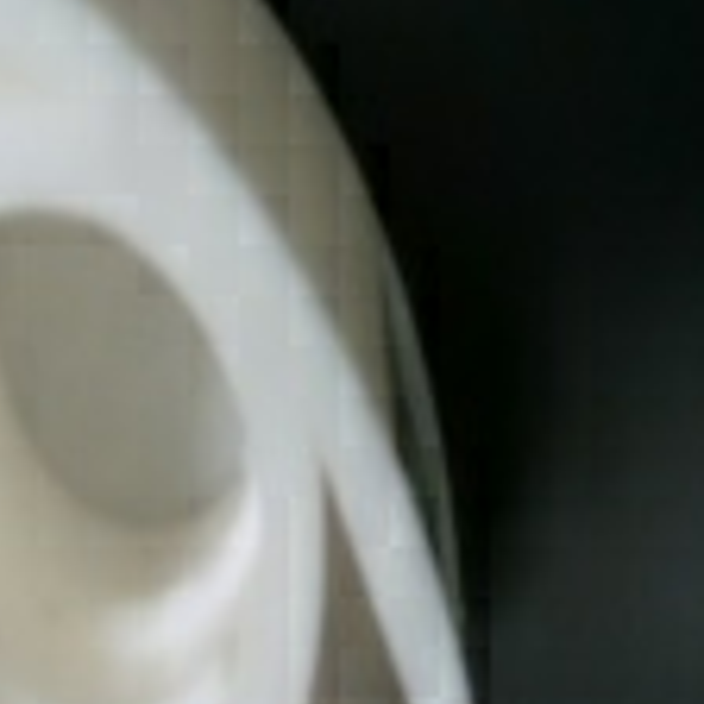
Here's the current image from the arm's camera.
The spot at (443,179) lies at roughly 8.9 centimeters from the camera.
As far as I can tell, the spot at (374,179) is 8.9 centimeters from the camera.
Measured from the camera, the spot at (468,537) is 9.7 centimeters away.
Relative to the camera, the spot at (518,568) sits at a depth of 9.8 centimeters.
The segment joining the spot at (518,568) and the spot at (103,537) has a length of 4.6 centimeters.
The camera sees the spot at (638,15) at a depth of 8.6 centimeters.
Between the spot at (103,537) and the spot at (656,210), the lens is nearest to the spot at (656,210).
